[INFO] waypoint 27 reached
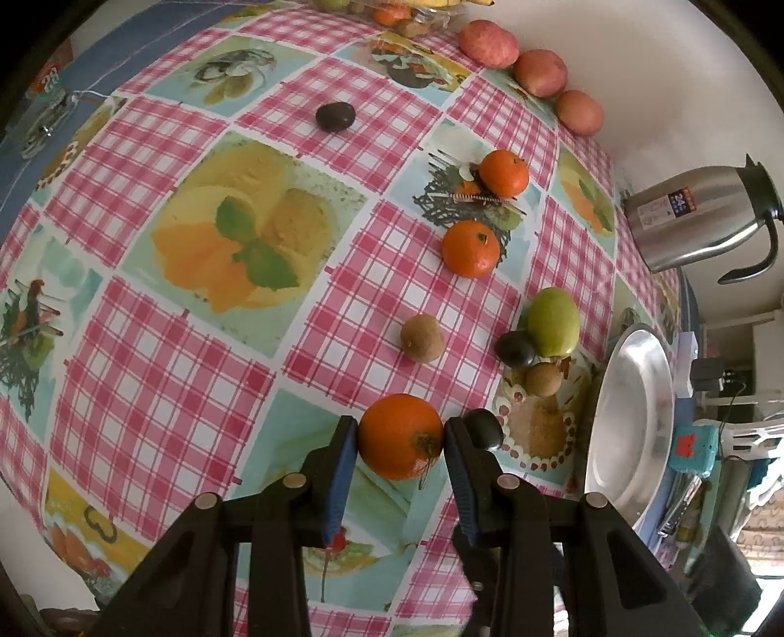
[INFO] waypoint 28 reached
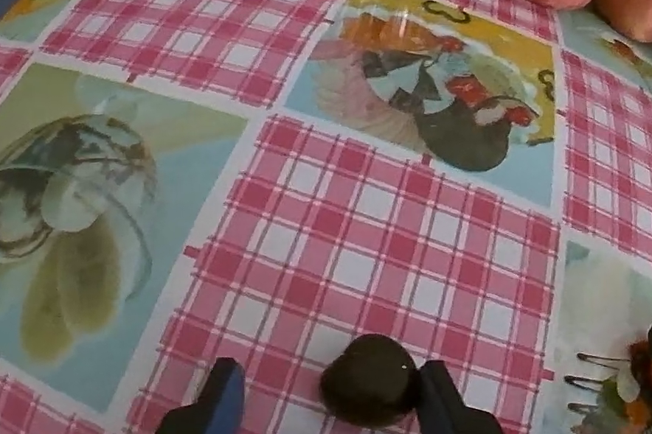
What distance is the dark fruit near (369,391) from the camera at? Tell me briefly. Approximately 0.116 m.
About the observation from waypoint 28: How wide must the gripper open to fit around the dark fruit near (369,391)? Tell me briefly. Probably around 0.026 m.
